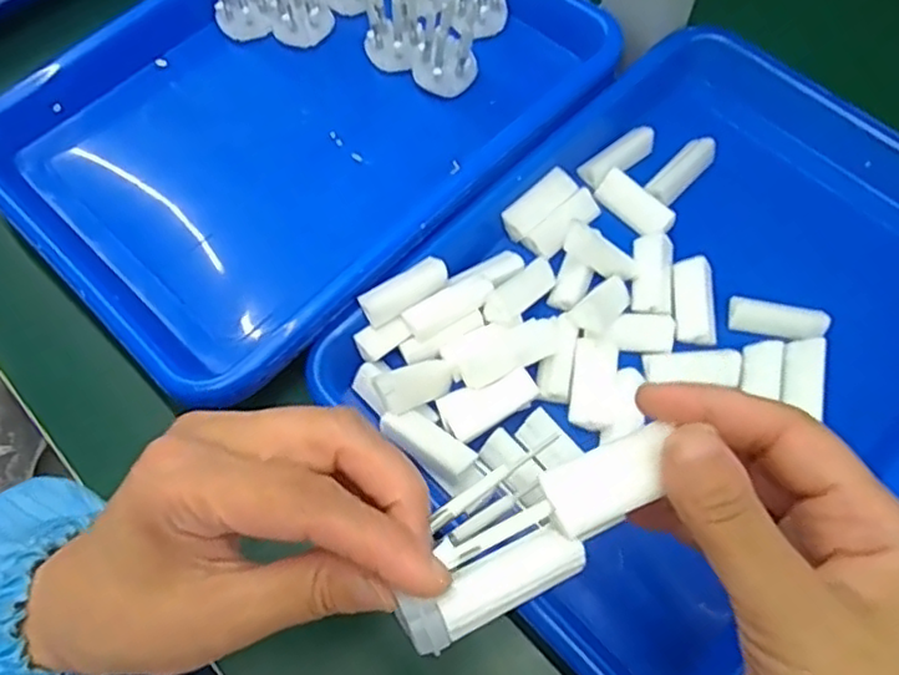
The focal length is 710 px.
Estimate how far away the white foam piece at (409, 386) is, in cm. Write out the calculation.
Endpoints: (379, 396), (453, 370)
Physical size ≈ 3.9 cm
Size in the image = √((453 − 379)² + (396 − 370)²) = 78 px
Depth = focal length × physical size / size in the image = 710 × 3.9 / 78 = 35.5 cm
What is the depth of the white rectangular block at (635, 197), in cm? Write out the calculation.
Endpoints: (602, 180), (667, 231)
Physical size ≈ 4.7 cm
Size in the image = √((667 − 602)² + (231 − 180)²) = 83 px
Depth = focal length × physical size / size in the image = 710 × 4.7 / 83 = 40.2 cm
